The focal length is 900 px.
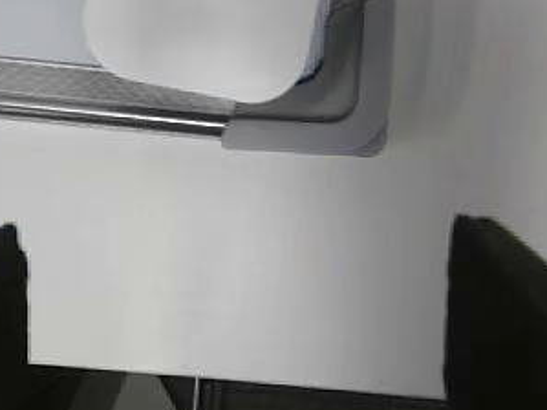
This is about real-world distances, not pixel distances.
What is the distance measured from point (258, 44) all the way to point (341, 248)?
72mm

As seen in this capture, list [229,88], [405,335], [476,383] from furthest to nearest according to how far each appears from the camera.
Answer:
[405,335] → [229,88] → [476,383]

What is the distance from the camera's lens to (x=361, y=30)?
257 millimetres

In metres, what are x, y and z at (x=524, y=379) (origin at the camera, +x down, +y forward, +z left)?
(0.018, 0.099, -0.026)

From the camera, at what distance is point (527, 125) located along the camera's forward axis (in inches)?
10.72

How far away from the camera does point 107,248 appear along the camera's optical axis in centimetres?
27.8

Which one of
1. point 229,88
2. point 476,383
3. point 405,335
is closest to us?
point 476,383

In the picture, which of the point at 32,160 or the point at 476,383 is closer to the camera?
the point at 476,383

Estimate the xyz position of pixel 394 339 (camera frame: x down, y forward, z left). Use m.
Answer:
(0.040, 0.283, -0.037)

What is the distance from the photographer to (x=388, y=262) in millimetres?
279

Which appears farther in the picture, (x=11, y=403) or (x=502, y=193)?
(x=502, y=193)

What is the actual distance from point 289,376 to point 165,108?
9.1 cm

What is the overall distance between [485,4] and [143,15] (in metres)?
0.103

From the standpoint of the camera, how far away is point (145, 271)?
0.279 metres

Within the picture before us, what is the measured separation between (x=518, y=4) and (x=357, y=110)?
59mm

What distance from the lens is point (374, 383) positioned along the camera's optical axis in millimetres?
286

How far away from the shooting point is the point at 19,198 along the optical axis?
27.5 centimetres

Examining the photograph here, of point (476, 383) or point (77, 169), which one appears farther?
point (77, 169)

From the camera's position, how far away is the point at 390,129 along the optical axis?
0.893 ft

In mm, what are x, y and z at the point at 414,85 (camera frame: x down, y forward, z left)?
(-36, 270, -43)

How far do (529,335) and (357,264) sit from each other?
18.3cm

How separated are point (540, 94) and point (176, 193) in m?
0.114

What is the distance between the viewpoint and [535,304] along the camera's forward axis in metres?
0.098
